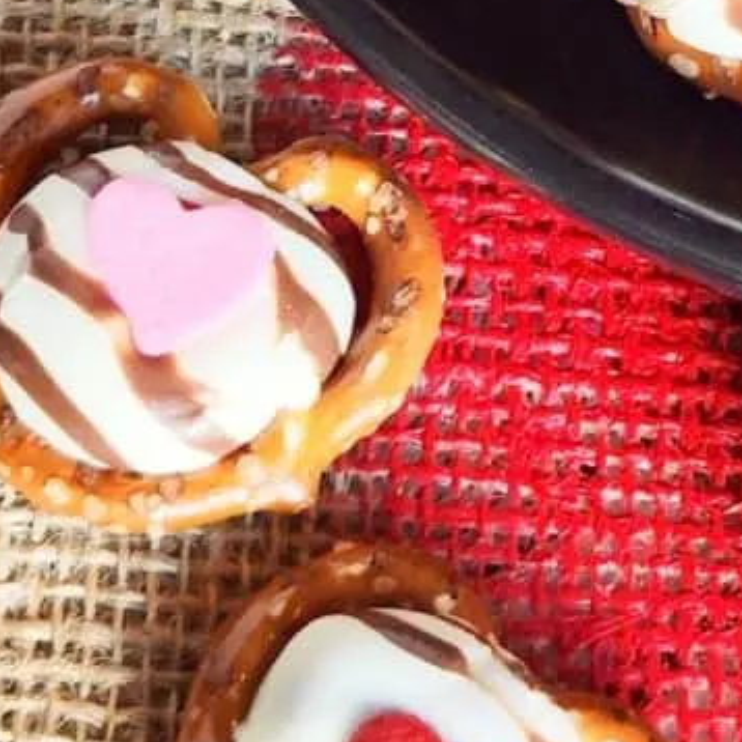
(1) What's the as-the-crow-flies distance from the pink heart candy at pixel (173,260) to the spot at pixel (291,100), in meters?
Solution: Roughly 0.031 m.
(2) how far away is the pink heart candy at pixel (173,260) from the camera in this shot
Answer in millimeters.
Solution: Estimated at 299 mm.
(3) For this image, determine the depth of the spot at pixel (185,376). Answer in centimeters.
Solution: It's 29.7 cm away.
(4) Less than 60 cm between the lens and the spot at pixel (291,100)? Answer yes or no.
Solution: Yes
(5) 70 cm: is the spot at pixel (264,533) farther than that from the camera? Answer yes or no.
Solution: No
